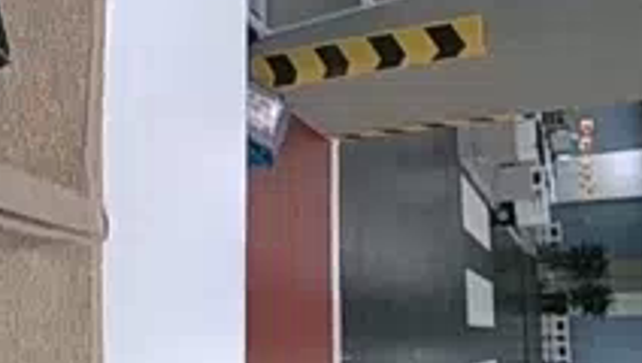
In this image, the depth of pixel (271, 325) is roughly 2.48m.
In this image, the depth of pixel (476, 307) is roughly 6.79m.
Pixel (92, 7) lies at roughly 0.31m from the camera.
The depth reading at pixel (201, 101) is 0.43m.
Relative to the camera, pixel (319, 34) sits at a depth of 2.24m.
